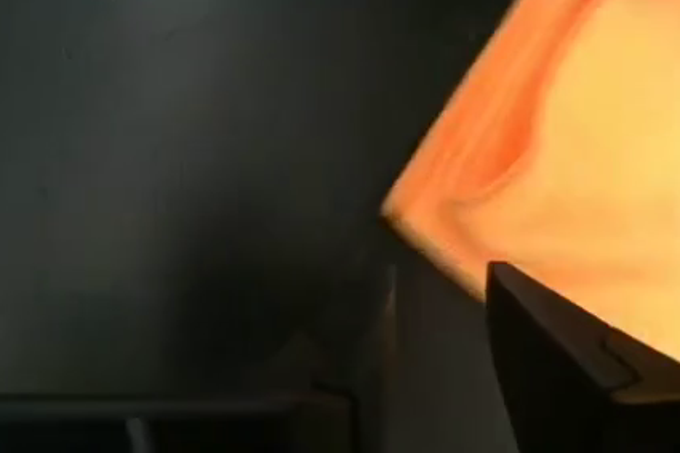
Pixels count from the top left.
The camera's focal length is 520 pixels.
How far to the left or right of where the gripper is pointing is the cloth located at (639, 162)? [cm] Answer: right: 7.9
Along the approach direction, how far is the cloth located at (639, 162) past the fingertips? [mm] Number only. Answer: 87
